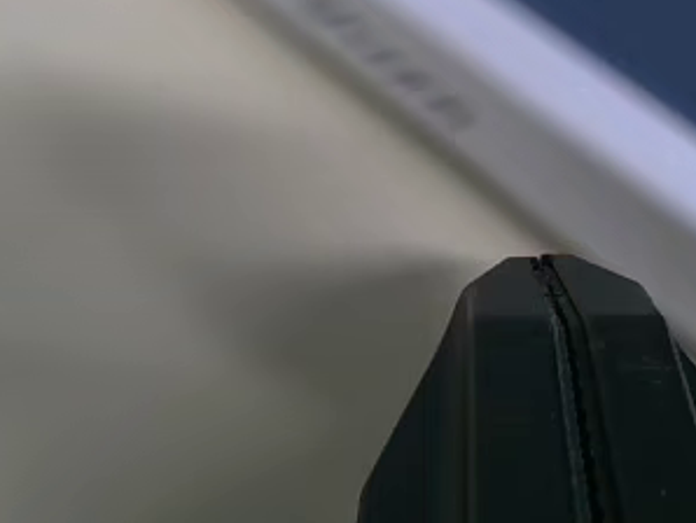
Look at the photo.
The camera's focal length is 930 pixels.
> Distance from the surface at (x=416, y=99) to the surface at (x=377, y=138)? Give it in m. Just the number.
0.016
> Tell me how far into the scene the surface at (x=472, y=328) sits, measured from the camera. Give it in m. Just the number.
0.075
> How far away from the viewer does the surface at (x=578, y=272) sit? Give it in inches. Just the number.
3.1
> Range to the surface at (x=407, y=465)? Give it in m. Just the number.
0.069
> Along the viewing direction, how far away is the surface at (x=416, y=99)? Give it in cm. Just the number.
10.7
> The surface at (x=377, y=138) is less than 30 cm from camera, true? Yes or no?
Yes.
